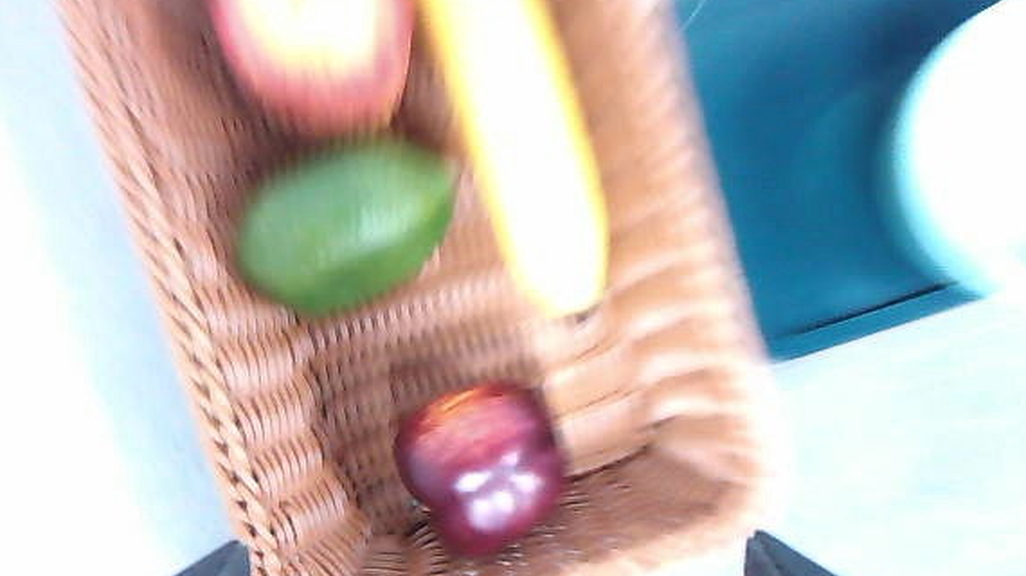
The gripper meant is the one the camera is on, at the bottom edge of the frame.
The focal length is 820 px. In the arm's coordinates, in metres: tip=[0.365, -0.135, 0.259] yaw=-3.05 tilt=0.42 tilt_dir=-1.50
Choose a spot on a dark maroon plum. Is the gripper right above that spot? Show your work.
Dark maroon plum: at (477, 456)
Where the gripper would land: (500, 472)
Gap right in the image ≈ -0.009 m
Gap up in the image ≈ 0.006 m
Image right, in the arm's axes = (cos(yaw), sin(yaw)) = (cos(-3.05), sin(-3.05)) = (-0.996, -0.091)
Image up, in the arm's axes = (-sin(yaw), cos(yaw)) = (0.091, -0.996)
Move = gap right · image right + gap up · image up = -0.009 · (-0.996, -0.091) + 0.006 · (0.091, -0.996) = (0.010, -0.005) m
New position = tip + move = (0.365, -0.135) + (0.010, -0.005) = (0.375, -0.140) m
Distance to move = √(0.010² + (-0.005)²) = 0.011 m
Lined up (within 0.02 m)? 0.011 < 0.02, so yes
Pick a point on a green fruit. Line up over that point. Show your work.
Green fruit: at (346, 225)
Where the gripper would land: (500, 472)
Gap right in the image ≈ -0.055 m
Gap up in the image ≈ 0.088 m
Image right, in the arm's axes = (cos(yaw), sin(yaw)) = (cos(-3.05), sin(-3.05)) = (-0.996, -0.091)
Image up, in the arm's axes = (-sin(yaw), cos(yaw)) = (0.091, -0.996)
Move = gap right · image right + gap up · image up = -0.055 · (-0.996, -0.091) + 0.088 · (0.091, -0.996) = (0.063, -0.083) m
New position = tip + move = (0.365, -0.135) + (0.063, -0.083) = (0.428, -0.218) m
Distance to move = √(0.063² + (-0.083)²) = 0.104 m
Lined up to begin with (within 0.02 m)? 0.104 ≥ 0.02, so no
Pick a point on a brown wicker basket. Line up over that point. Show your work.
Brown wicker basket: at (645, 380)
Where the gripper would land: (500, 472)
Gap right in the image ≈ 0.061 m
Gap up in the image ≈ 0.036 m
Image right, in the arm's axes = (cos(yaw), sin(yaw)) = (cos(-3.05), sin(-3.05)) = (-0.996, -0.091)
Image up, in the arm's axes = (-sin(yaw), cos(yaw)) = (0.091, -0.996)
Move = gap right · image right + gap up · image up = 0.061 · (-0.996, -0.091) + 0.036 · (0.091, -0.996) = (-0.057, -0.041) m
New position = tip + move = (0.365, -0.135) + (-0.057, -0.041) = (0.308, -0.176) m
Distance to move = √((-0.057)² + (-0.041)²) = 0.070 m
Lined up to begin with (within 0.02 m)? 0.070 ≥ 0.02, so no
